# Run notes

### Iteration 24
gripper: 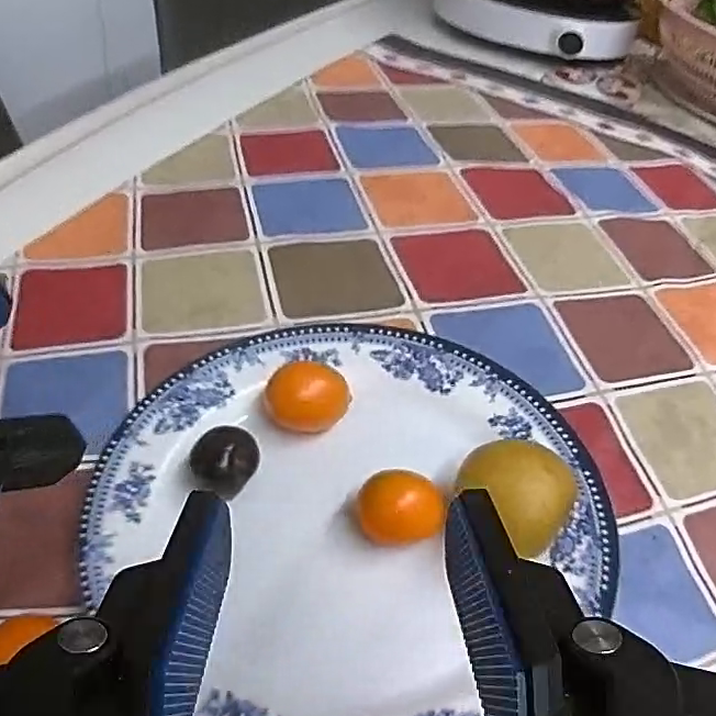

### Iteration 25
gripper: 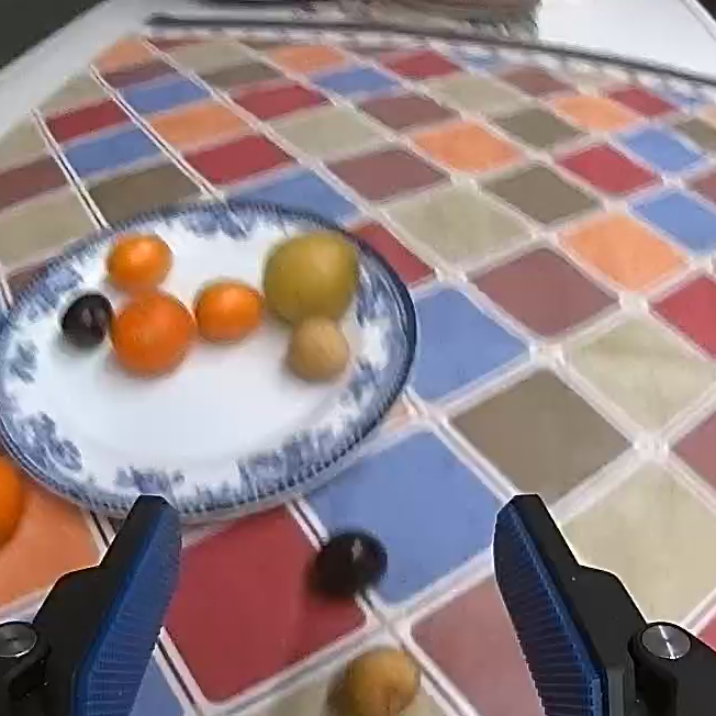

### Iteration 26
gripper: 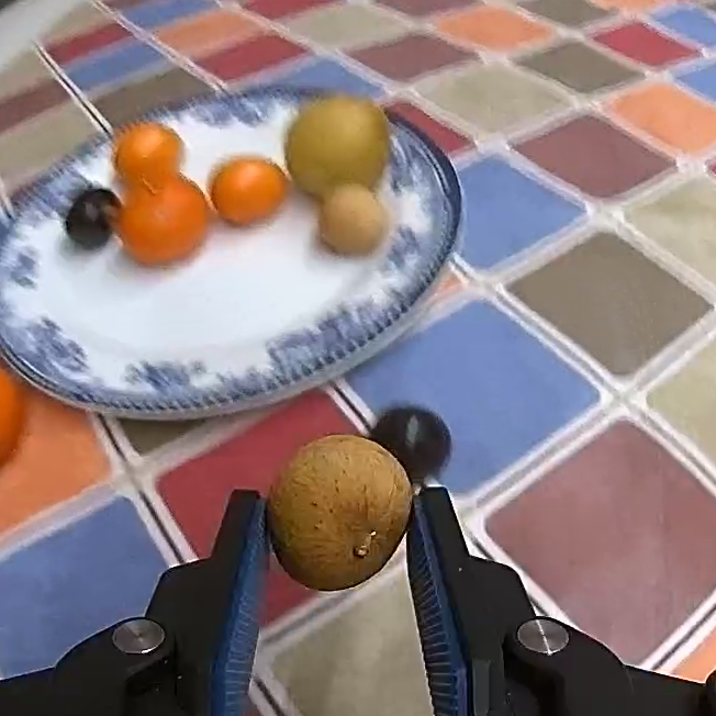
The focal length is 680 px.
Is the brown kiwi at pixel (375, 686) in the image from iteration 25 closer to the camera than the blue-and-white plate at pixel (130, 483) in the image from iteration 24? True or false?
true
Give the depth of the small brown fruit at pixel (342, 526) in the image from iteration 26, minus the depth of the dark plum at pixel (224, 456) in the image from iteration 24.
-16.0 cm
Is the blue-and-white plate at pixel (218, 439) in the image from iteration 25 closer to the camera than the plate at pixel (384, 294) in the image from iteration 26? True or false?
false
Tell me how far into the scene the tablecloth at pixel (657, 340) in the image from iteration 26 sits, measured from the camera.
approximately 23.8 cm
